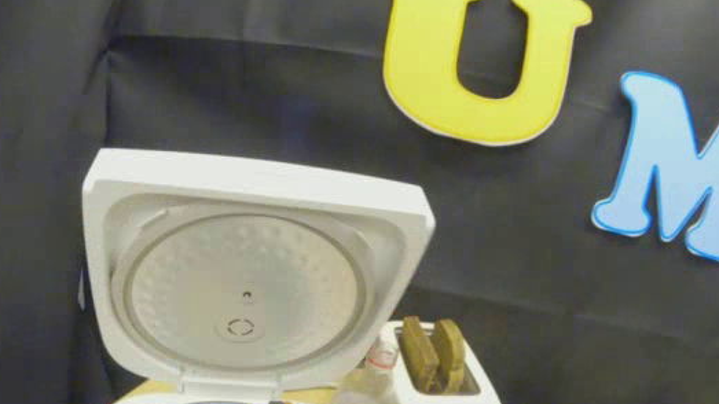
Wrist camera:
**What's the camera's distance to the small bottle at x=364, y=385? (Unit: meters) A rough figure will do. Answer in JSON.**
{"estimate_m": 0.46}

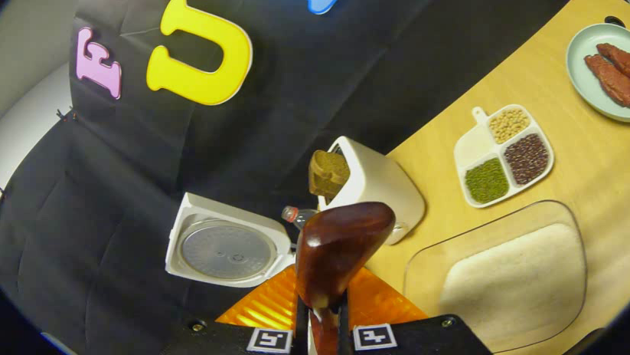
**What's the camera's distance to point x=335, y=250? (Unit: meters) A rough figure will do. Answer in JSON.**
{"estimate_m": 0.07}

